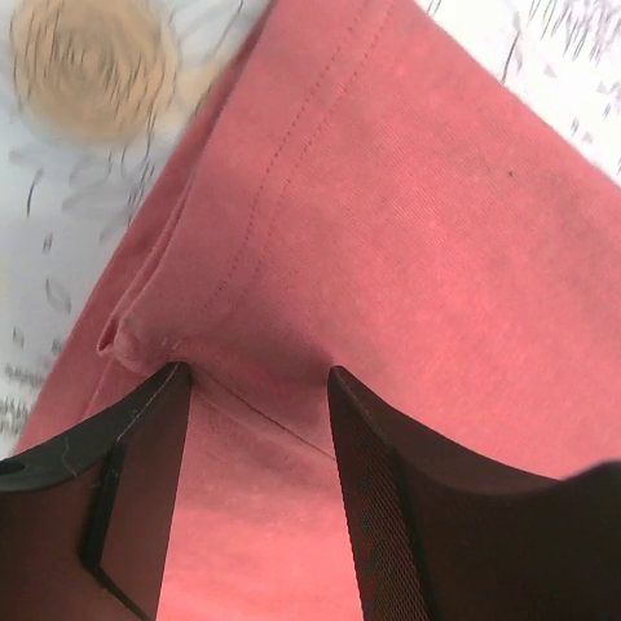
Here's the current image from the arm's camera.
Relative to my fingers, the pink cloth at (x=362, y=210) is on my right.
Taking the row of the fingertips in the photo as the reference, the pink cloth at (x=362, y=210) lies above it.
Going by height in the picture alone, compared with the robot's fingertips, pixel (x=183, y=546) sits lower.
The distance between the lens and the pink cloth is 0.13 meters.
